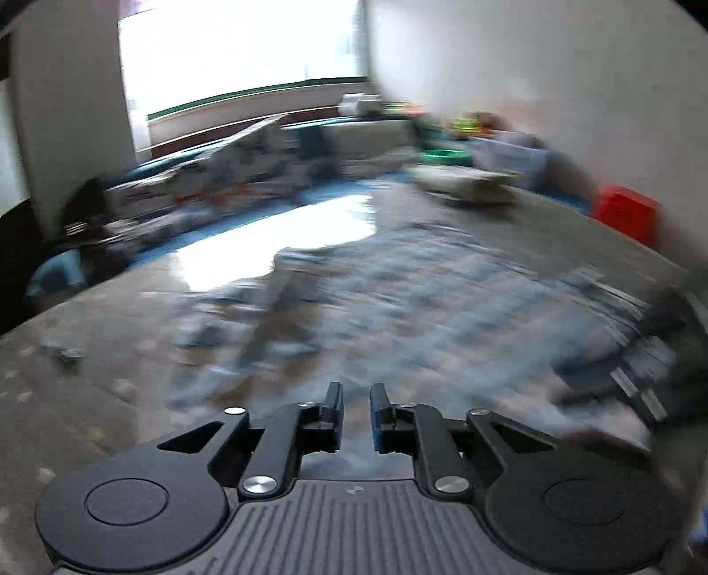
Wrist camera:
Which has the lower depth value, the spot at pixel <191, 183> or the spot at pixel <340, 28>? Answer in a sentence.
Of the two, the spot at pixel <191, 183> and the spot at pixel <340, 28>, the one nearest the camera is the spot at pixel <191, 183>.
Find the distance between the spot at pixel <175, 320> and the camera. Answer in a sentence.
The range from the camera to the spot at pixel <175, 320> is 1.1 feet.
dist the spot at pixel <417, 146> to the spot at pixel <191, 183>? Answer in a sentence.
The direct distance between the spot at pixel <417, 146> and the spot at pixel <191, 183> works out to 5.1 feet.
Need depth of the spot at pixel <445, 285> from the camera. Answer in a sentence.
Measured from the camera, the spot at pixel <445, 285> is 1.2 feet away.
How much is the distance from the spot at pixel <445, 285> to the spot at pixel <357, 101>? Answer in a sentence.
The distance from the spot at pixel <445, 285> to the spot at pixel <357, 101> is 7.2 feet.
Compute the depth of the spot at pixel <357, 101> in camera coordinates. Answer in a sentence.
The range from the camera to the spot at pixel <357, 101> is 6.6 feet.
Please give distance of the spot at pixel <175, 320> from the spot at pixel <289, 118>. Answer in a sentence.
The distance of the spot at pixel <175, 320> from the spot at pixel <289, 118> is about 7.5 feet.
Camera distance of the spot at pixel <417, 146>? Answer in a sentence.
In this image, the depth of the spot at pixel <417, 146> is roughly 7.1 feet.
